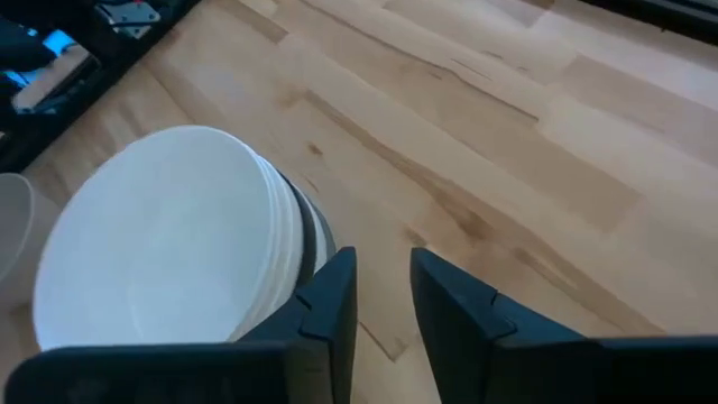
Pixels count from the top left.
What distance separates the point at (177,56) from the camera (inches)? 20.7
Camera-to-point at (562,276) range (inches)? 10.3
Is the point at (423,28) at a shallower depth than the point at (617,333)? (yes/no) No
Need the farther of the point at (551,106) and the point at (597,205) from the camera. point at (551,106)
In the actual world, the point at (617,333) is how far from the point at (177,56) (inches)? 23.5
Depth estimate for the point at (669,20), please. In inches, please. 12.0
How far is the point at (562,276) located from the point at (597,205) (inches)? 2.4
